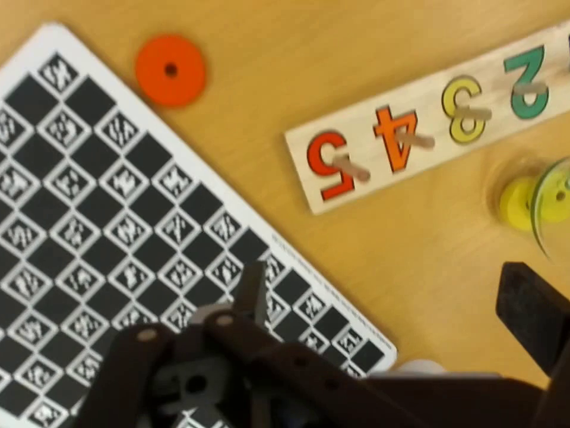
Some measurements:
the orange disc broader than 1.7 centimeters
Yep
Distance from the board located at 351,134 to the orange disc located at 169,60 in cm?
11.0 centimeters
What distance separates the orange disc from the camera in cm?
23.4 centimeters
If I'm looking through this camera, how far away is the board located at 351,134 in cm?
26.3 centimeters
